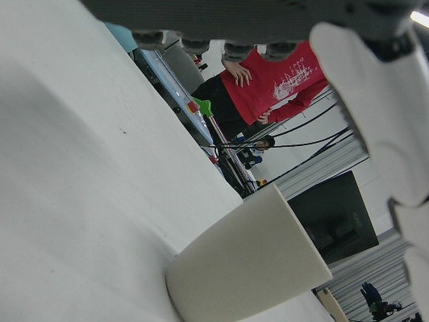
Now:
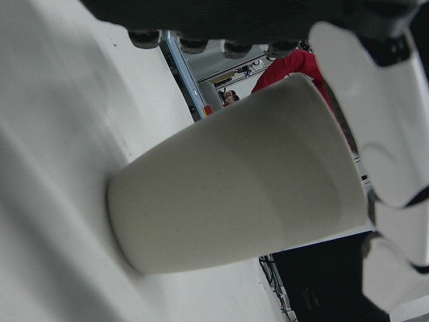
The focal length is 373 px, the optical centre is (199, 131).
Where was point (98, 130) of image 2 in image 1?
[146, 237]
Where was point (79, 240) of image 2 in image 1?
out of view
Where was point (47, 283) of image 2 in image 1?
out of view
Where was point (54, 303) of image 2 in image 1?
out of view
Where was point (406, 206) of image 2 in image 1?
on the gripper
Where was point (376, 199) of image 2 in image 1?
on the gripper
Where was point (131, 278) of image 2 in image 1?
out of view
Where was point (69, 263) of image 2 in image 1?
out of view
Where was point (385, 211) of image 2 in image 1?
on the gripper
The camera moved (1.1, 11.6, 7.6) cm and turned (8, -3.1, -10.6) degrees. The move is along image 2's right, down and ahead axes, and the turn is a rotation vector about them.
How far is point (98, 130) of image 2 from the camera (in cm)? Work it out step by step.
Same point in image 1: (146, 237)
Lens distortion: small
Without the rotation = (146, 237) rotated by (-8, 3.1, 10.6) degrees = (140, 284)
Parallax in y = 284 - 130 = 154 px
Pixels from centre = 284 - 131 = 153 px
Depth = (focal length · move down - pixels from centre · move ahead) / parallax = (373 · 11.6 - 153 · 7.6) / 154 = (4326.8 - 1162.8) / 154 = 3164 / 154 = 20.5 cm
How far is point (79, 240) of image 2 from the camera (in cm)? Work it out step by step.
Same point in image 1: out of view, so can't triangulate
Estimated depth ≈ 14.0 cm
